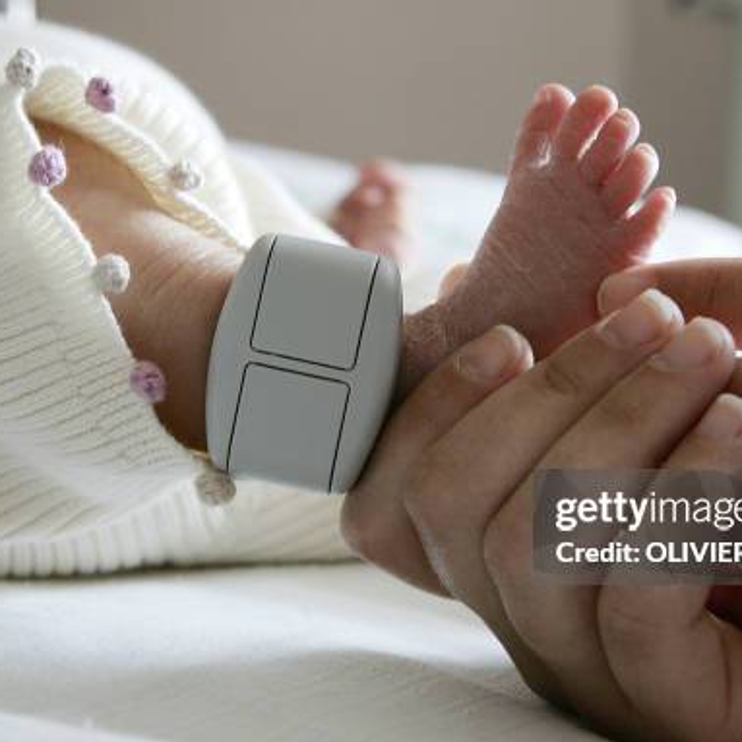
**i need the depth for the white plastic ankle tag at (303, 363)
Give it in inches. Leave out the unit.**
16.0

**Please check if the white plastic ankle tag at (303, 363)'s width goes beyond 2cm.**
Yes.

